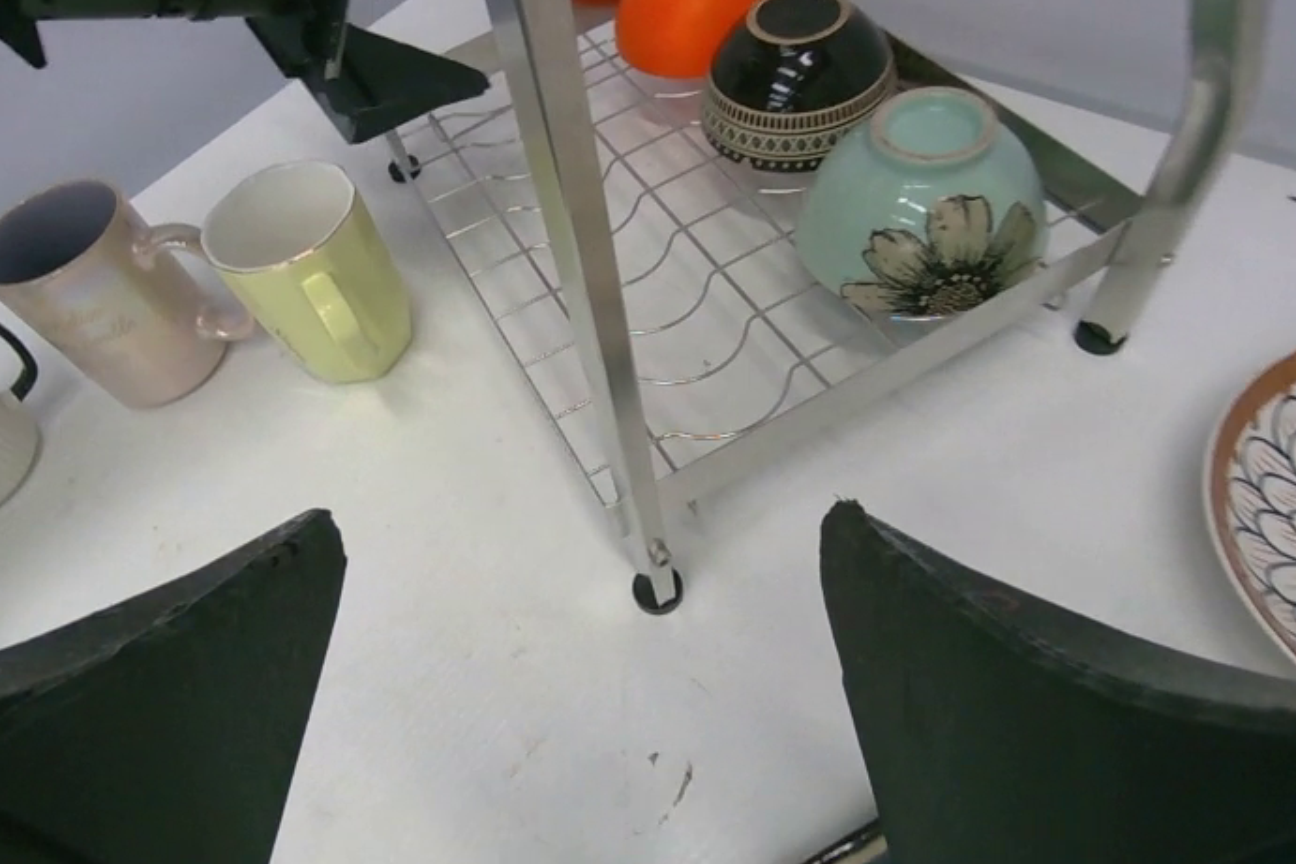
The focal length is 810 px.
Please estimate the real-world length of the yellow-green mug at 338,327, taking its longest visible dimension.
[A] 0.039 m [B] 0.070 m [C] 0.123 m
[C]
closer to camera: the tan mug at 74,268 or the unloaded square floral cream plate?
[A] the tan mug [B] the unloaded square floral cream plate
[B]
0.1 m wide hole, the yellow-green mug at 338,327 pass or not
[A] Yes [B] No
[A]
